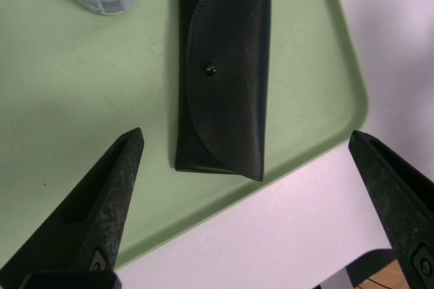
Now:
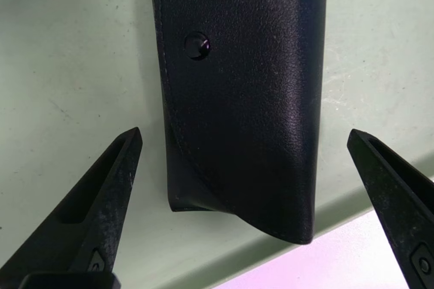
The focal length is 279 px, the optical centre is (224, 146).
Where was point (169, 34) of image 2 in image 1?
[194, 61]
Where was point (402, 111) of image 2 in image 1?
[306, 116]
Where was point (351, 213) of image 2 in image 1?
[282, 175]
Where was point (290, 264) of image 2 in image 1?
[246, 213]
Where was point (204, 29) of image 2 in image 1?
[213, 61]
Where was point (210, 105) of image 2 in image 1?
[214, 100]
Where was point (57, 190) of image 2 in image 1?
[96, 156]
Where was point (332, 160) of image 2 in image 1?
[271, 143]
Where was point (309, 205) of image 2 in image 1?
[262, 158]
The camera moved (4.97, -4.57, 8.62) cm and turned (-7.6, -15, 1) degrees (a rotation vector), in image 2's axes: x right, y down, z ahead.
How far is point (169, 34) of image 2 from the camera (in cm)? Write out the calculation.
Match in image 1: (194, 61)
Lens distortion: small
With the camera's turn undone = (194, 61) rotated by (7.6, 15, -1) degrees = (266, 18)
Shift in x = 266 - 169 = 97 px
Pixels from centre = 266 - 224 = 42 px
Depth = (focal length * move right - pixels from centre * move ahead) / shift = (279 * 4.97 - 42 * 8.62) / 97 = (1386.63 - 362.04) / 97 = 1024.59 / 97 = 10.6 cm
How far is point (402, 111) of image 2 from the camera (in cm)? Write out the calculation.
Match in image 1: (306, 116)
Lens distortion: small
With the camera's turn undone = (306, 116) rotated by (7.6, 15, -1) degrees = (397, 69)
Shift in y = 69 - 111 = -42 px
Pixels from centre = 69 - 146 = -77 px
Depth = (focal length * move down - pixels from centre * move ahead) / shift = (279 * (-4.57) - (-77) * 8.62) / (-42) = (-1275.03 - (-663.74)) / (-42) = -611.29 / (-42) = 14.6 cm
